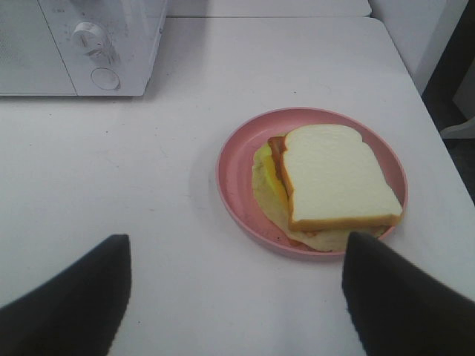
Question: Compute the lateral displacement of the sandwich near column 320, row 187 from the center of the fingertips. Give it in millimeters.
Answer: Roughly 90mm right for the sandwich near column 320, row 187.

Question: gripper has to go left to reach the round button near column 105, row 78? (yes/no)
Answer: Yes.

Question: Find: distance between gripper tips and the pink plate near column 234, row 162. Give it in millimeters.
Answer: Something like 328mm.

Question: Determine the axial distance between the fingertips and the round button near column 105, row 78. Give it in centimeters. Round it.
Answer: About 41cm along the axis.

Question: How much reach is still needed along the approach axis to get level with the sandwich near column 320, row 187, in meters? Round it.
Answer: Approximately 0.24m.

